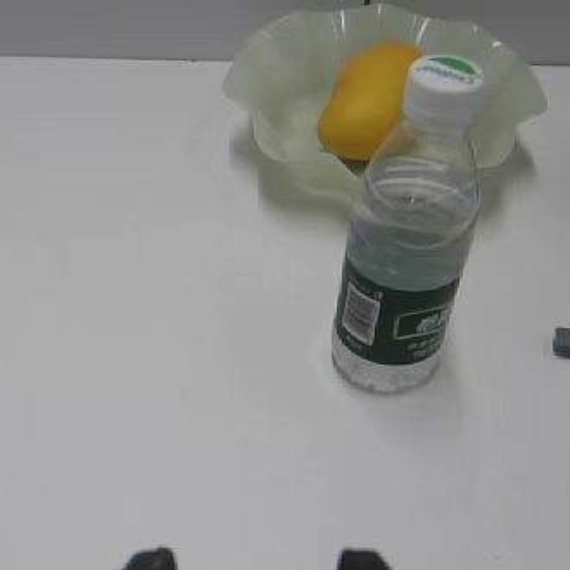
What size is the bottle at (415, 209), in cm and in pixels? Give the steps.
True size ≈ 17.0 cm
Opposite edges: (371, 389), (454, 57)
Size in pixels = sqrt((454 - 371)^2 + (389 - 57)^2) = 342 px
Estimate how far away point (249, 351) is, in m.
0.476
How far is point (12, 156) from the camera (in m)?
0.599
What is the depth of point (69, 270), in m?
0.520
